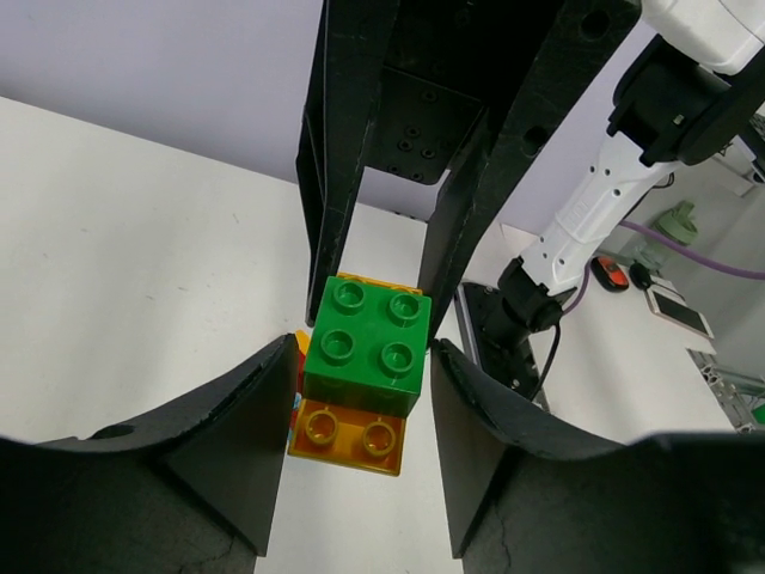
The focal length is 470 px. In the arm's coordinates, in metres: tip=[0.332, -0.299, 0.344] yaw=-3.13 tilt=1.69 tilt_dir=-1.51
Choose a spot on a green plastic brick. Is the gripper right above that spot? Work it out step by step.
Green plastic brick: pixel (365, 361)
Going straight down, the gripper lands at: (362, 345)
Offset right in the picture: about -0.004 m
Offset up in the picture: about -0.019 m
Picture right, in the arm's axes = (cos(yaw), sin(yaw)) = (cos(-3.13), sin(-3.13)) = (-1.000, -0.012)
Picture up, in the arm's axes = (-sin(yaw), cos(yaw)) = (0.012, -1.000)
Move = offset right * picture right + offset up * picture up = -0.004 * (-1.000, -0.012) + (-0.019) * (0.012, -1.000) = (0.004, 0.019) m
Target = tip + move = (0.332, -0.299) + (0.004, 0.019) = (0.336, -0.280) m
Distance to move = sqrt(0.004^2 + 0.019^2) = 0.019 m
Lined up (within 0.02 m)? 0.019 < 0.02, so yes
